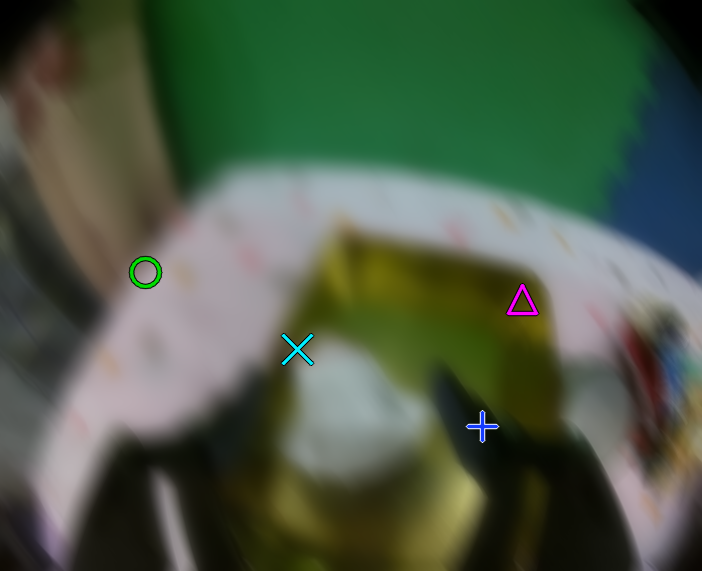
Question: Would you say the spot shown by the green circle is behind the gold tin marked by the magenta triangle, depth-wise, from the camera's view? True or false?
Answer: True

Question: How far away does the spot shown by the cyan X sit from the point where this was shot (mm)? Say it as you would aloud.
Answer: One hundred eighty millimetres

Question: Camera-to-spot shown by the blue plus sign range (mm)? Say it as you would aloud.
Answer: Seventy-one millimetres

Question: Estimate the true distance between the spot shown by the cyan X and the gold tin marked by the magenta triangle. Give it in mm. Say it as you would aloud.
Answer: One hundred eighty-three millimetres

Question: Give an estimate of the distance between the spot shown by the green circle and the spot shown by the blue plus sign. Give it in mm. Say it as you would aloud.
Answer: Three hundred seventy-six millimetres

